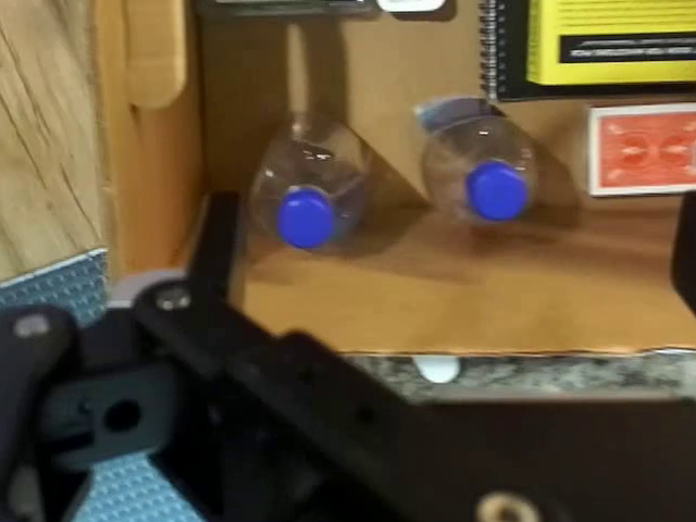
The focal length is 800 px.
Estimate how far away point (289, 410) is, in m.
0.086
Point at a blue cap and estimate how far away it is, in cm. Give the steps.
Position in the image: (498, 190)
Edges: (467, 190), (529, 190)
Apparent size = 529 - 467 = 62 px
Real size ≈ 3.2 cm
Depth = focal length × real size / apparent size = 800 × 3.2 / 62 = 41.3 cm
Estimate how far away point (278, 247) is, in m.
0.481
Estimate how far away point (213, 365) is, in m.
0.097
